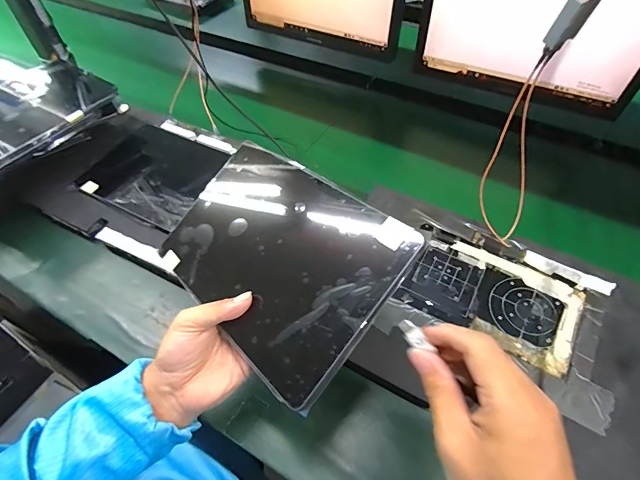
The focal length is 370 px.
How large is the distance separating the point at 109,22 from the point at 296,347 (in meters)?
1.179

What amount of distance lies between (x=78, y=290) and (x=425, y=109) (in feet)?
2.369

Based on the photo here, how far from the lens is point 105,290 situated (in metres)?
0.521

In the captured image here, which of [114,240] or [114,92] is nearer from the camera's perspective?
[114,240]

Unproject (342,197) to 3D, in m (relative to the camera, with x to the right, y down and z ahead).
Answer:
(0.021, -0.040, 0.340)

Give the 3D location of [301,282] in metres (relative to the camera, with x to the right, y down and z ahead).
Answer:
(-0.016, 0.037, 0.321)

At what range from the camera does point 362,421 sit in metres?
0.418

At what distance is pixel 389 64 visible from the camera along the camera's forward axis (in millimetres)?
774

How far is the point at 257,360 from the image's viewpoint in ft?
1.006

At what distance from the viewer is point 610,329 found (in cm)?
42.2

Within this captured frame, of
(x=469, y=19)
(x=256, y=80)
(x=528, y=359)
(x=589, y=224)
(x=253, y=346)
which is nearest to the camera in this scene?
(x=253, y=346)

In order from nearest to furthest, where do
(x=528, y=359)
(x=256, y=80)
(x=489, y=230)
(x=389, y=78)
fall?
(x=528, y=359) → (x=489, y=230) → (x=389, y=78) → (x=256, y=80)

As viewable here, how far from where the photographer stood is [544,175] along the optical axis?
0.731m

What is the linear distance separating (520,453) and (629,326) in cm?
32.6

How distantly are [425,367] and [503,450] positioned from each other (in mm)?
64

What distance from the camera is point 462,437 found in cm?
22.7

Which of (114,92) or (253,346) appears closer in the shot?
(253,346)

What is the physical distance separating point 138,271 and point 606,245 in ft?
2.261

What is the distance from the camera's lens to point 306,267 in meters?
0.325

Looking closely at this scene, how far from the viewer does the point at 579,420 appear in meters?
0.369

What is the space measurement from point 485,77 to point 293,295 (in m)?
0.599

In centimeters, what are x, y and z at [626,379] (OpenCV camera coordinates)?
(32.4, 14.8, 39.1)

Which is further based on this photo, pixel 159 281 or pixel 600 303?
pixel 159 281
